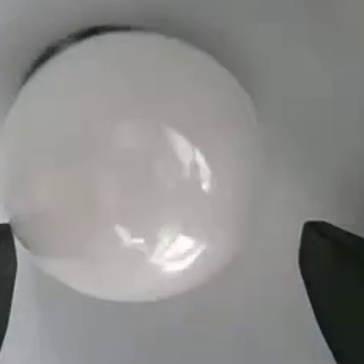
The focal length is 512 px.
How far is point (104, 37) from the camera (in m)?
0.13
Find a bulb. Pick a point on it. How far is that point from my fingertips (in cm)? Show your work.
Where the fingertips would meet: pixel (163, 244), depth: about 10.9 cm
Bulb: pixel (133, 183), depth: about 12.1 cm
Forward = object depth - fingertip depth = 12.1 - 10.9 = 1.2 cm
Right of the fingertips: about -0.6 cm
Down from the fingertips: about -1.2 cm
Distance = sqrt(forward^2 + right^2 + down^2) = sqrt(1.2^2 + (-0.6)^2 + (-1.2)^2) = 1.8 cm
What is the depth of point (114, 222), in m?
0.12
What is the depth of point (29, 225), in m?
0.13
